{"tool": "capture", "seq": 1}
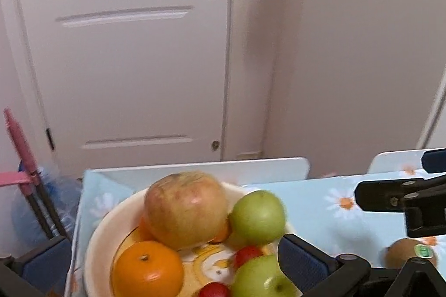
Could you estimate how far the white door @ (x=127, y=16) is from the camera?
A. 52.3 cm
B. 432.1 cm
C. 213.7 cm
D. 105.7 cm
D
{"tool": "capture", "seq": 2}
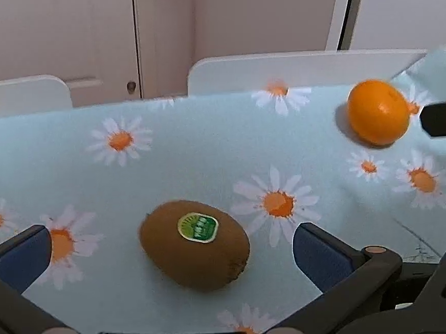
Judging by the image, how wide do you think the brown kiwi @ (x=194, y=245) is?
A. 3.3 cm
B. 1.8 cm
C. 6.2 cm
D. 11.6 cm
C
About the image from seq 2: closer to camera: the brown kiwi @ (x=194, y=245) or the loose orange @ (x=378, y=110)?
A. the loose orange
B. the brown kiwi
B
